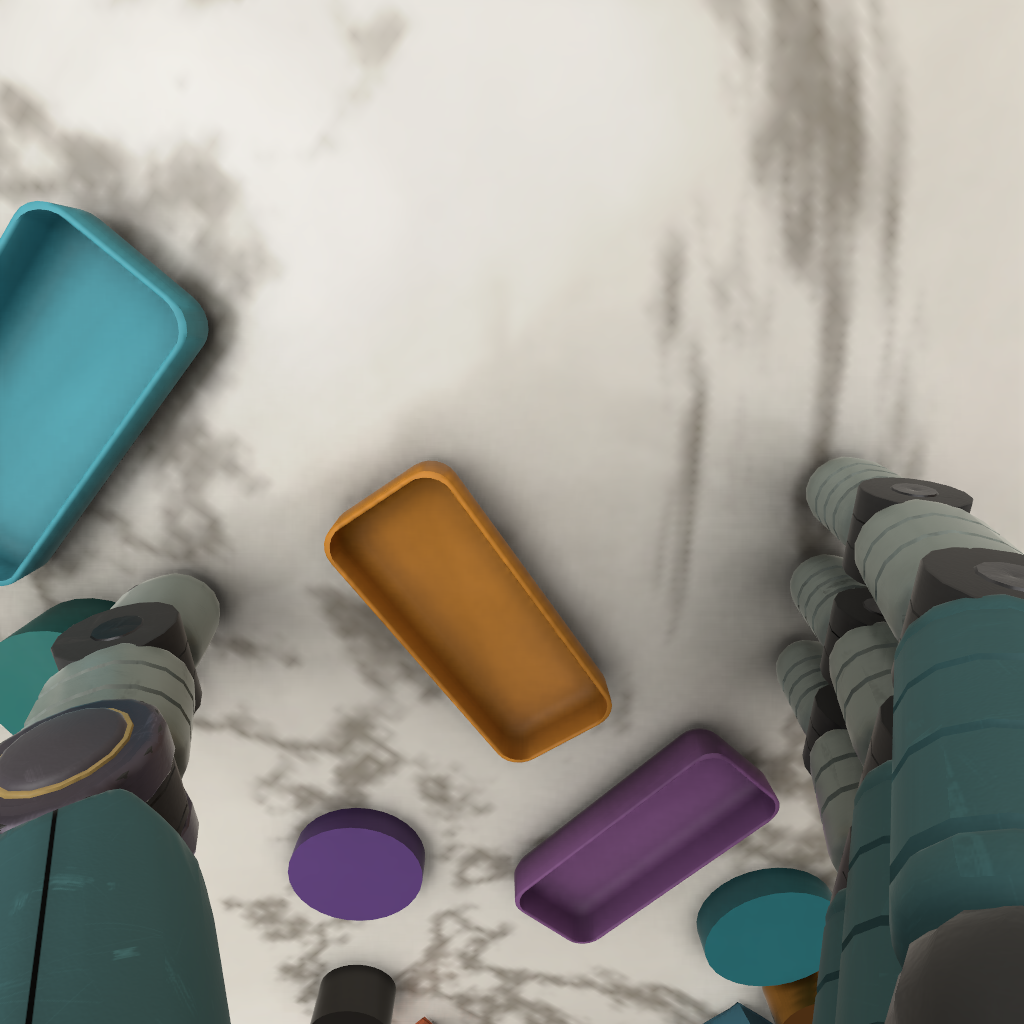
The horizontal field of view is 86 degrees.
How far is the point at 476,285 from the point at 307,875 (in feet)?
0.848

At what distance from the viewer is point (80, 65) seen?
14.8 cm

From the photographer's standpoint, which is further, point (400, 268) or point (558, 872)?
point (558, 872)

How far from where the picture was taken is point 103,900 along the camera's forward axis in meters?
0.083

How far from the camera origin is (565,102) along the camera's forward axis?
0.504 feet

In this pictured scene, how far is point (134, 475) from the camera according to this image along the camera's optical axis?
189mm

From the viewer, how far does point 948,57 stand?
0.152 m

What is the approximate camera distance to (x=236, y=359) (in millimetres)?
176

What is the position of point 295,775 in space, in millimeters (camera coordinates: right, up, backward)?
(-94, -114, -238)

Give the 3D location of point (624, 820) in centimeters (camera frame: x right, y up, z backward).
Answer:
(5.1, -14.1, -25.0)

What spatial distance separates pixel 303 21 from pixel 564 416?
0.422ft

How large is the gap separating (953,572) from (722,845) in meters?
0.189

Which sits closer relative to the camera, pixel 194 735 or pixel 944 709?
pixel 944 709

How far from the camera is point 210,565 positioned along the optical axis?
0.661 feet

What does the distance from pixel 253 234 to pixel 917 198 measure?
19.9 cm

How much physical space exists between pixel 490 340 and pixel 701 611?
13.0cm

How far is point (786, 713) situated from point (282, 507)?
0.220 meters

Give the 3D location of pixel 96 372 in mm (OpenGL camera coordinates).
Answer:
(-132, 44, -174)

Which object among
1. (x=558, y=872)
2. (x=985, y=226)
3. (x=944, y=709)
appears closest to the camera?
(x=944, y=709)

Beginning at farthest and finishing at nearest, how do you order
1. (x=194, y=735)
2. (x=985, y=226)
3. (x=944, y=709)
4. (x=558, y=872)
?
(x=558, y=872) → (x=194, y=735) → (x=985, y=226) → (x=944, y=709)

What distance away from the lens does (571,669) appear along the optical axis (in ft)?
0.721

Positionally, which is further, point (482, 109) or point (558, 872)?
point (558, 872)

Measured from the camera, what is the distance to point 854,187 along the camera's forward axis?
0.535 ft
